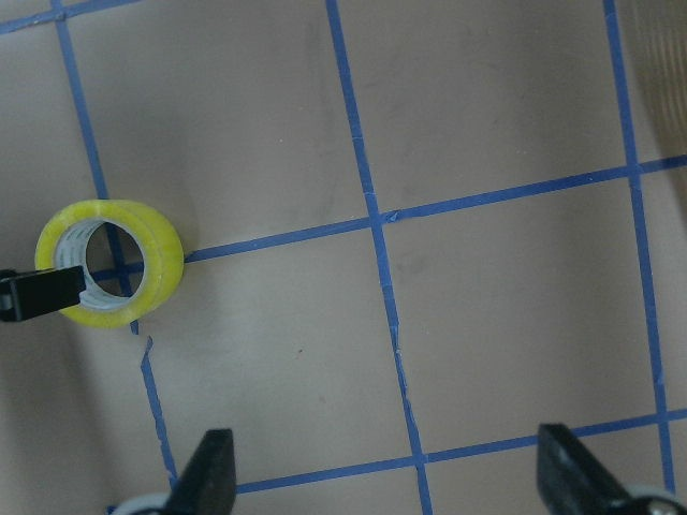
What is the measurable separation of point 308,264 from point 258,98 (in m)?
0.16

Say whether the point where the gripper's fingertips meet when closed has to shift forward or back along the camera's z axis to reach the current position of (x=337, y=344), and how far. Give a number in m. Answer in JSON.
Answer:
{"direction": "forward", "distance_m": 0.317}

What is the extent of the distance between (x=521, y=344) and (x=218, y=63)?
382 millimetres

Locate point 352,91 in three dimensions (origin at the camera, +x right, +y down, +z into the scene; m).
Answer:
(0.002, -0.146, 0.445)

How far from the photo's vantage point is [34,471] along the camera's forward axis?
0.50 m

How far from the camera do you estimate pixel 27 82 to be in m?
0.45

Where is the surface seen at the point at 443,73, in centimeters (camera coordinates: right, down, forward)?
(8.3, -16.1, 44.1)

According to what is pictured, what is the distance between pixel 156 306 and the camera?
0.44 meters

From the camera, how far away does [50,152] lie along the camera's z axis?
1.506ft

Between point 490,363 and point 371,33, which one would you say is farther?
point 490,363

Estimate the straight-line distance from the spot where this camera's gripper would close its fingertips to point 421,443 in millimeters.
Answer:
356

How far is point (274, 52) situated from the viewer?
0.44 meters

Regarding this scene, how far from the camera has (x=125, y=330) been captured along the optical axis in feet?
1.58

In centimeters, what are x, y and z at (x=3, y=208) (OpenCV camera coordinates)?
(-32.8, -4.3, 46.8)

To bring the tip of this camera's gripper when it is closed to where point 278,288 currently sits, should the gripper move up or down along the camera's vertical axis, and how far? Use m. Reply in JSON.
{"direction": "up", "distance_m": 0.028}

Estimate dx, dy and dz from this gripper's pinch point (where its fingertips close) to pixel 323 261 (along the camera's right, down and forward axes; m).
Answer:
(-0.036, -0.053, 0.306)

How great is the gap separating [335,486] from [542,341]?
24.9cm

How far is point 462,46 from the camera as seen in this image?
0.44 meters

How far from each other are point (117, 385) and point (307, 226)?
245 mm

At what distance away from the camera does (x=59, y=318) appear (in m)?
0.48

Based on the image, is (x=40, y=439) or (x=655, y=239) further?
(x=40, y=439)

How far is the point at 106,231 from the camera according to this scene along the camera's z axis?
46.9 cm

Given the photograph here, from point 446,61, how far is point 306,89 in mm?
126

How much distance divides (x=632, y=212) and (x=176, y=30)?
1.458ft

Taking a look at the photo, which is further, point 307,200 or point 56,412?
point 56,412
